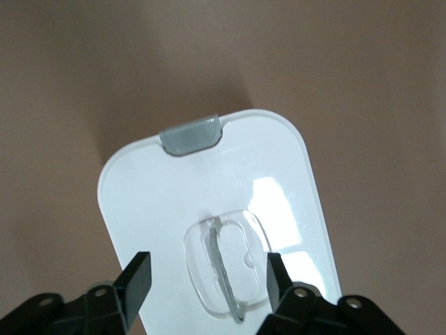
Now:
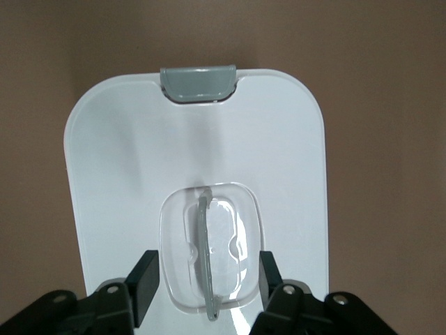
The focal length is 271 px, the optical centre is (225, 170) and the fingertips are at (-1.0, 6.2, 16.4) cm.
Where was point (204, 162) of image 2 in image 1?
[209, 198]
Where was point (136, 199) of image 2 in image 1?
[162, 237]
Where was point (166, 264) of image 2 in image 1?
[195, 282]
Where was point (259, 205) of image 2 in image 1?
[262, 223]
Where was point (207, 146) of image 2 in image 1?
[209, 185]
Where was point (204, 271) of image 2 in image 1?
[223, 285]
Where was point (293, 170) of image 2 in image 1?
[284, 189]
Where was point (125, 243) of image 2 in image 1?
[160, 272]
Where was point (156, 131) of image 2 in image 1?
[166, 181]
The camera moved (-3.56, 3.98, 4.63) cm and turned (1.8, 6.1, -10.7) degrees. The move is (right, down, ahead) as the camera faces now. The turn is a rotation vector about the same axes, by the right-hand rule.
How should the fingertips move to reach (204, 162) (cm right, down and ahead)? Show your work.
Match in image 1: (209, 198)
Lens distortion: small
Without the rotation = (209, 198) rotated by (-1.8, -6.1, 10.7) degrees = (174, 201)
Shift in y = 201 - 162 = 39 px
Pixels from centre = 201 - 170 = 31 px
Depth = (focal length * move down - pixels from centre * move ahead) / shift = (271 * 3.98 - 31 * 4.63) / 39 = (1078.58 - 143.53) / 39 = 935.05 / 39 = 24.0 cm
Right of the camera = (x - centre x) * depth / focal length = (204 - 225) * 24.0 / 271 = -1.9 cm
Down from the camera = (y - centre y) * depth / focal length = (162 - 170) * 24.0 / 271 = -0.7 cm
Offset = (right, down, depth) - fingertips = (-1.9, -0.7, 24.0) - (-1.0, 6.2, 16.4) = (-0.9, -6.9, 7.6) cm
Would closing now pinch that exact spot? no
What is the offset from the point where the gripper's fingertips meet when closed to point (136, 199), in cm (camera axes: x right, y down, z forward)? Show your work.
Match in image 1: (162, 237)
Lens distortion: small
Without the rotation = (162, 237) rotated by (-1.8, -6.1, 10.7) degrees = (117, 232)
Shift in y = 232 - 199 = 33 px
Pixels from centre = 232 - 170 = 62 px
Depth = (focal length * move down - pixels from centre * move ahead) / shift = (271 * 3.98 - 62 * 4.63) / 33 = (1078.58 - 287.06) / 33 = 791.52 / 33 = 24.0 cm
Right of the camera = (x - centre x) * depth / focal length = (136 - 225) * 24.0 / 271 = -7.9 cm
Down from the camera = (y - centre y) * depth / focal length = (199 - 170) * 24.0 / 271 = 2.6 cm
Offset = (right, down, depth) - fingertips = (-7.9, 2.6, 24.0) - (-1.0, 6.2, 16.4) = (-6.9, -3.6, 7.6) cm
Would closing now pinch that exact spot? no
